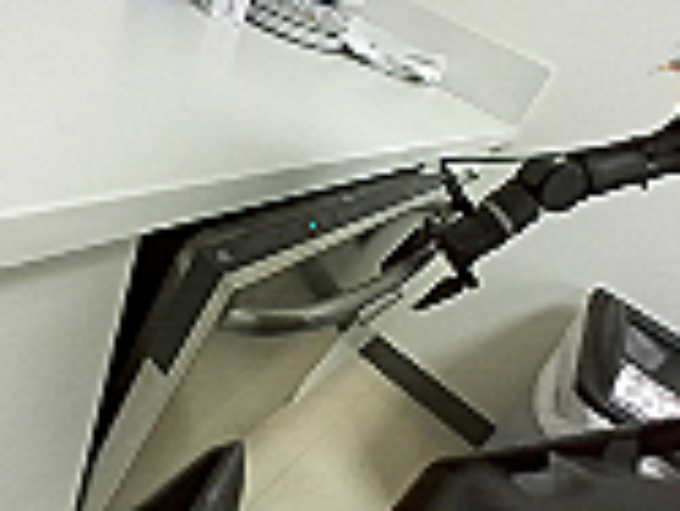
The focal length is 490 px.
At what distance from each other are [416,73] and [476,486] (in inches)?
40.69

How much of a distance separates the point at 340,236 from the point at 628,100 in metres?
0.964

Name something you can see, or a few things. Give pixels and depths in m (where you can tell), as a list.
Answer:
- bin [650,383]: 0.874 m
- bar handle [301,312]
- dishwasher [269,339]

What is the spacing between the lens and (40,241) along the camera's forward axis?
30.0 centimetres

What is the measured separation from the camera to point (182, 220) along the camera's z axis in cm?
38.7

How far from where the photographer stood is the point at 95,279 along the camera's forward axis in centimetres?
38.5

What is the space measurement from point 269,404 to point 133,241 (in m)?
0.796

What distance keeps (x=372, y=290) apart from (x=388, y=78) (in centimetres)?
59.8

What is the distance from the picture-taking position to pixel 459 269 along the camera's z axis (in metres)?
0.689

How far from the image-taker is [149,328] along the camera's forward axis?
1.495ft

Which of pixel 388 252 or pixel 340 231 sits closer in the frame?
pixel 340 231

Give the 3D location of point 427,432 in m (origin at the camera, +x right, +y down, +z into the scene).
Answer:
(0.275, 0.565, 1.588)

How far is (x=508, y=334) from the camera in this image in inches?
57.50

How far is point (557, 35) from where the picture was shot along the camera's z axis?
1213 mm

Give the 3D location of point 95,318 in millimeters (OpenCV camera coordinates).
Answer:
(-209, 54, 411)

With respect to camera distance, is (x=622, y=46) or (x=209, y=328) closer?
(x=209, y=328)

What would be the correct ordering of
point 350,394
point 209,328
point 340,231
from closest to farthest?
point 209,328, point 340,231, point 350,394

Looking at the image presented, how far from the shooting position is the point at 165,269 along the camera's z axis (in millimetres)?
427
